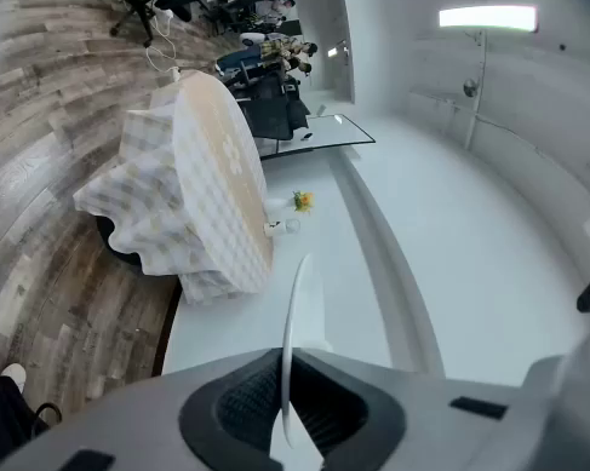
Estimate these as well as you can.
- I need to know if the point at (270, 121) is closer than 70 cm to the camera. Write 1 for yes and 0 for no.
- 0
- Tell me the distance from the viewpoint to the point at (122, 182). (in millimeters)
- 342 mm
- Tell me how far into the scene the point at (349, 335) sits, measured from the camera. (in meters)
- 0.753 m
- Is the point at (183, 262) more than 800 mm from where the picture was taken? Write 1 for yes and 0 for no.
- 0
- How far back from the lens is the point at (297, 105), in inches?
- 60.7 in
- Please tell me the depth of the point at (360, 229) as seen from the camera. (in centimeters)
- 120.4 cm
